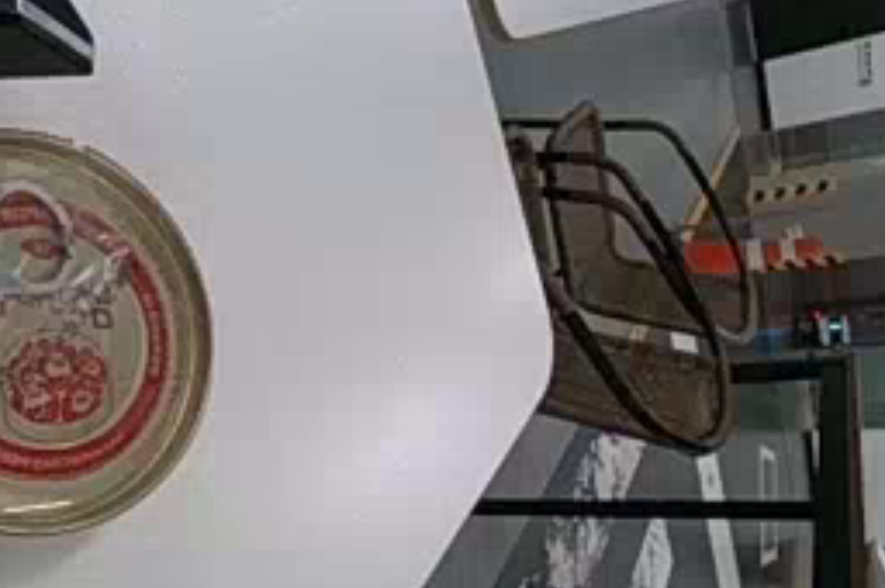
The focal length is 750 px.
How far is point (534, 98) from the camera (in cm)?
261.2
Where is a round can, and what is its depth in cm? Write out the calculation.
Location: (25, 333)
Opposite edges: (22, 133), (22, 530)
Size in the image = 530 - 133 = 397 px
Real size ≈ 7.4 cm
Depth = focal length × real size / size in the image = 750 × 7.4 / 397 = 14.0 cm
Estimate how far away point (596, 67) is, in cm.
329.0
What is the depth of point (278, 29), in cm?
25.2
